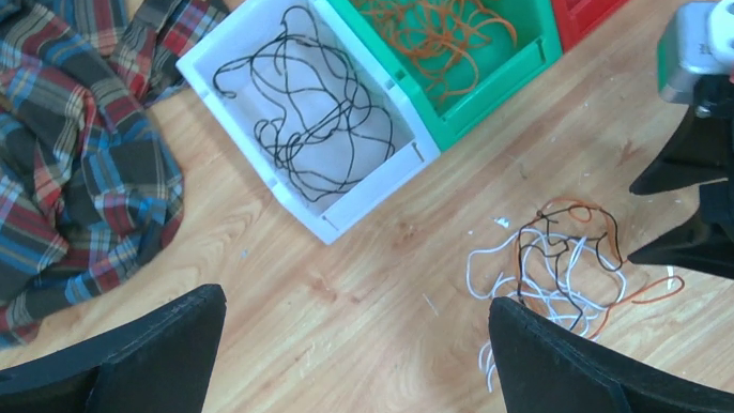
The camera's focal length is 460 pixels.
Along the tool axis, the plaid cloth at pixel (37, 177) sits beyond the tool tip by 22.6 centimeters.
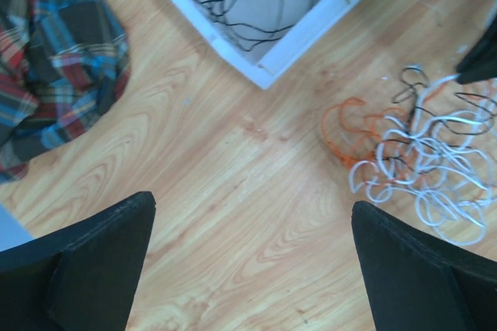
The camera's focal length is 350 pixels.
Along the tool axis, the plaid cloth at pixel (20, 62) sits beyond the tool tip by 22.6 centimeters.
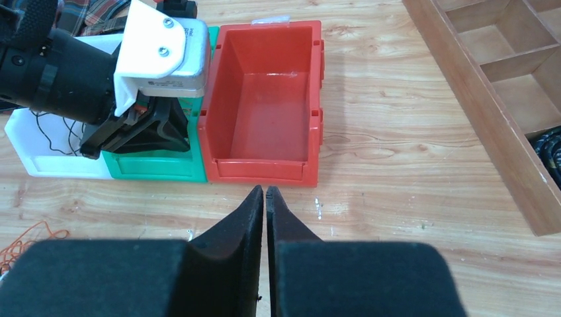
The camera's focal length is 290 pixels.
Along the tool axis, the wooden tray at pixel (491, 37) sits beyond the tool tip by 26.6 centimeters.
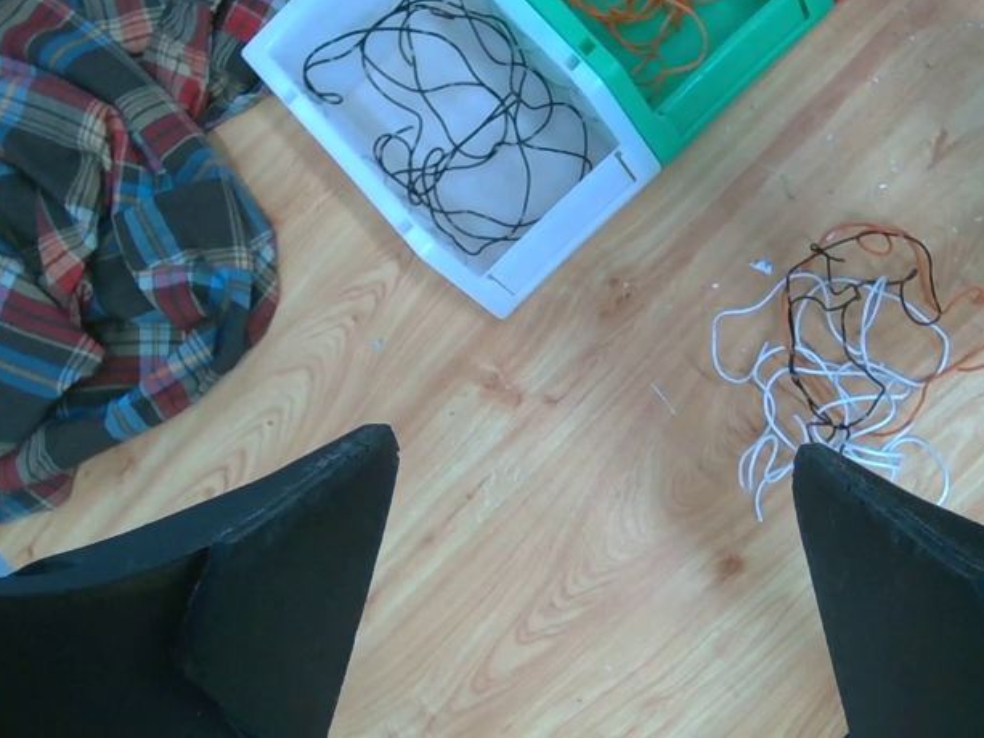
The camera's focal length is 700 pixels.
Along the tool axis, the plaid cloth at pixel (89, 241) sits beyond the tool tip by 22.6 centimeters.
